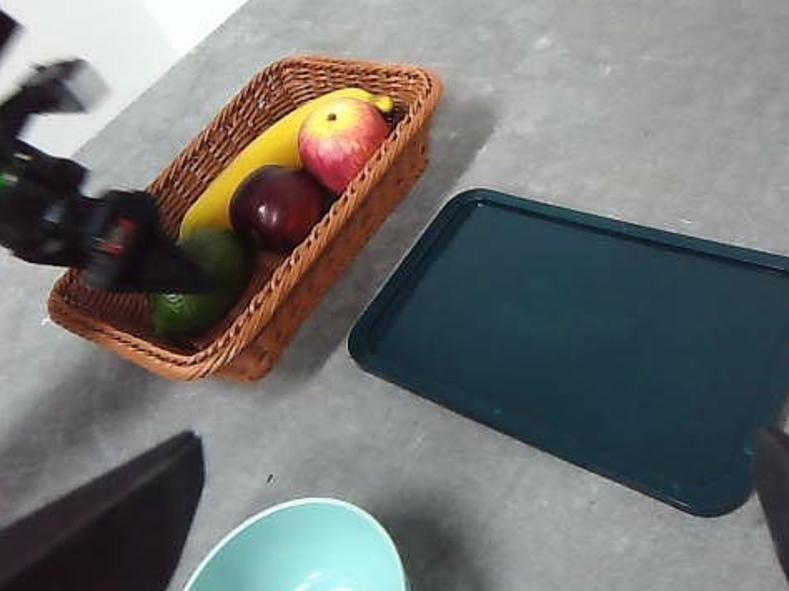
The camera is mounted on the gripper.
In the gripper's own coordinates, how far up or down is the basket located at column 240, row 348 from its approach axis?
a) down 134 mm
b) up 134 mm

a

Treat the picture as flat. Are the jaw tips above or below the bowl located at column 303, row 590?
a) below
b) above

b

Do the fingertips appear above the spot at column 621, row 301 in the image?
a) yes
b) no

b

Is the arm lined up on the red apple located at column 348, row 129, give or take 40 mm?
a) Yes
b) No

b

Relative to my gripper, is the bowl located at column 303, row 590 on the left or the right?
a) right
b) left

b

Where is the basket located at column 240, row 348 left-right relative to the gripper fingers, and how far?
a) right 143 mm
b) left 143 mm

b

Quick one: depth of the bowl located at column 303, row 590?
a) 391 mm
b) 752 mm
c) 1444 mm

a

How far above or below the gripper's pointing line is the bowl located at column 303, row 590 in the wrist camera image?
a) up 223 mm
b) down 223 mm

b

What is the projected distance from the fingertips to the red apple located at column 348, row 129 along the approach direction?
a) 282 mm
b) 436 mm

b

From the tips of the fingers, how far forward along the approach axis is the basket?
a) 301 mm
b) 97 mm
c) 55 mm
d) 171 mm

a

